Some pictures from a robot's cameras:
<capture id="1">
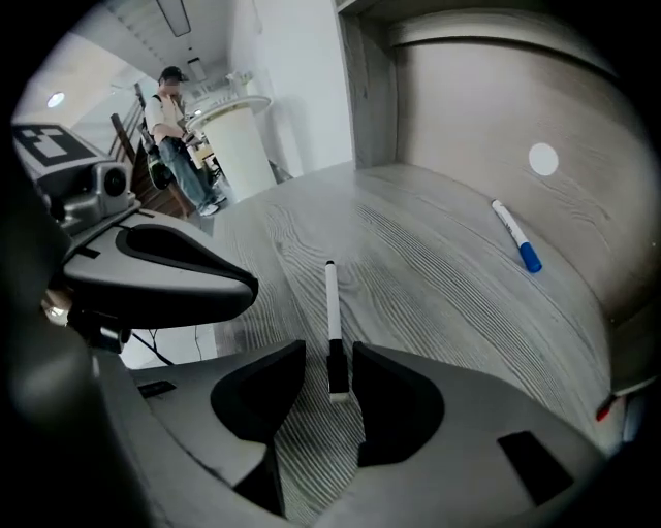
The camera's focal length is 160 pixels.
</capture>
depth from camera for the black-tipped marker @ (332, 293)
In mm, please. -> 130 millimeters
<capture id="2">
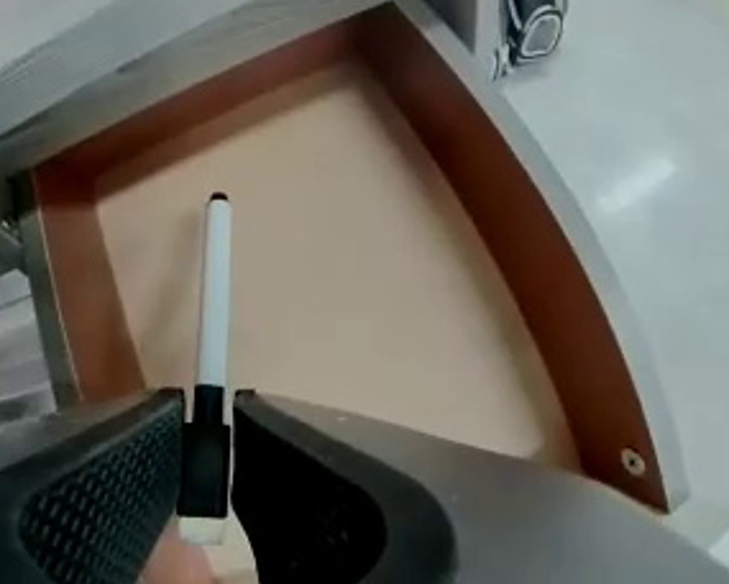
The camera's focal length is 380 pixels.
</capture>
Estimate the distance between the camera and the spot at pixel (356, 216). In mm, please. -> 169 millimeters
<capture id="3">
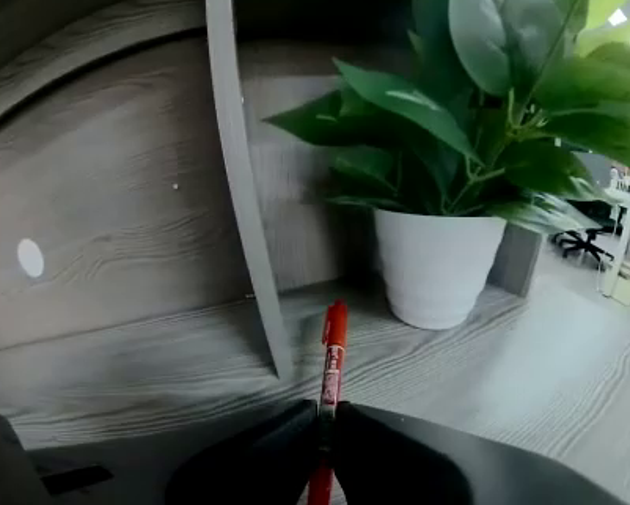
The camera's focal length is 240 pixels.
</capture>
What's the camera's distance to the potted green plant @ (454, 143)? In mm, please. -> 87 millimeters
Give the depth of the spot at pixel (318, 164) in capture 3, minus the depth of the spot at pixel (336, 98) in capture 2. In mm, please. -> 64 millimeters
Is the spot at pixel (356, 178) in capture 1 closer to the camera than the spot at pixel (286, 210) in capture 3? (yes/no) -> no
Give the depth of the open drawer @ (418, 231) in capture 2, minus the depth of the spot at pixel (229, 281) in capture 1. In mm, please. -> 96 millimeters
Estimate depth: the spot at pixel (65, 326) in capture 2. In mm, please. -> 112 millimeters
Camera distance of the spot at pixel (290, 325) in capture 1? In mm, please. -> 124 millimeters
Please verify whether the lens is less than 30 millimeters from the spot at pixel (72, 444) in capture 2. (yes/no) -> no
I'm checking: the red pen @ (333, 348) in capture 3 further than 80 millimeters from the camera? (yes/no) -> yes
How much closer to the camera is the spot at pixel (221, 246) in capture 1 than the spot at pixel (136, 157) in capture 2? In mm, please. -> 56 millimeters
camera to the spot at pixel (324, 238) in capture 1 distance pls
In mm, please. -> 185 millimeters
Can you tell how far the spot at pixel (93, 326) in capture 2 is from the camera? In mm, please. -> 128 millimeters
